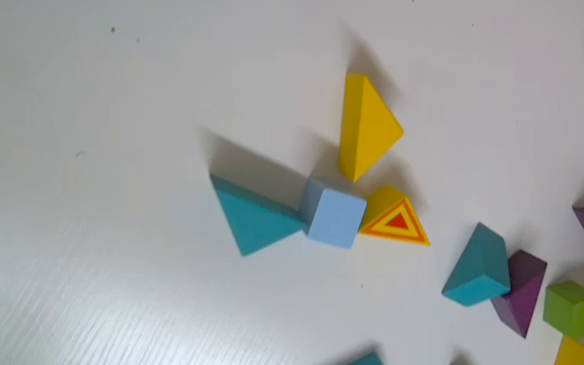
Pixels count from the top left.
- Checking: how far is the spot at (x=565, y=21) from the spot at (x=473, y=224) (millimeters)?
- approx. 151 millimetres
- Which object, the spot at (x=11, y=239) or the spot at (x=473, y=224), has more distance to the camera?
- the spot at (x=473, y=224)
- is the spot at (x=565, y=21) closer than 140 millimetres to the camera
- no
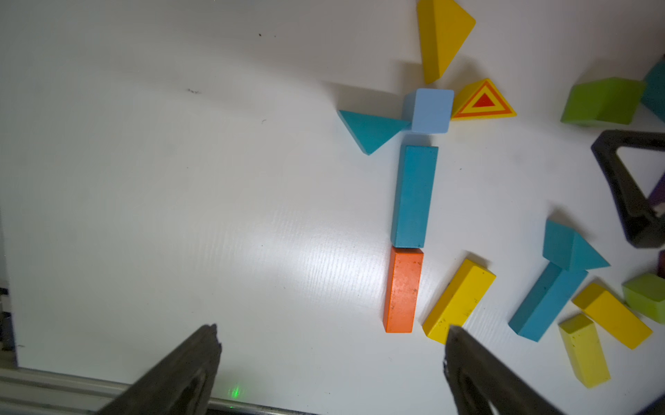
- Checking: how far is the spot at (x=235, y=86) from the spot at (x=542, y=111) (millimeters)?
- approx. 274 millimetres
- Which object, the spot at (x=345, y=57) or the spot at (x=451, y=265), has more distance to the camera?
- the spot at (x=451, y=265)
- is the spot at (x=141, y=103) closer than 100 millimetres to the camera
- no
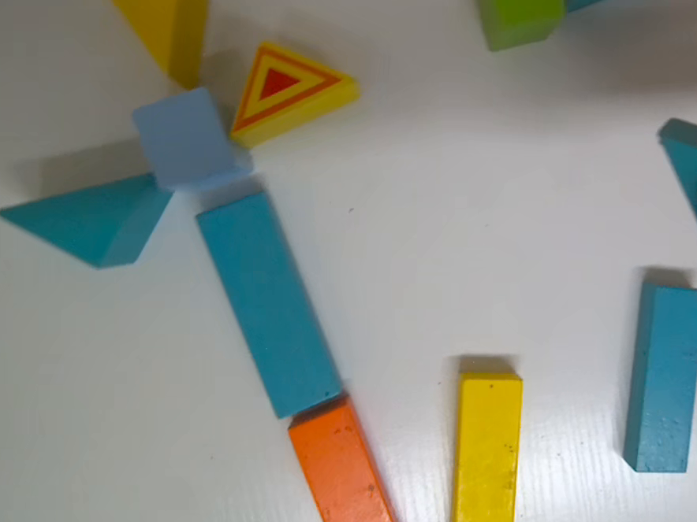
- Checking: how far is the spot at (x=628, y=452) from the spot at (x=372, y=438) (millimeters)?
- approx. 131 millimetres
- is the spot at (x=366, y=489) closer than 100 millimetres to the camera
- no
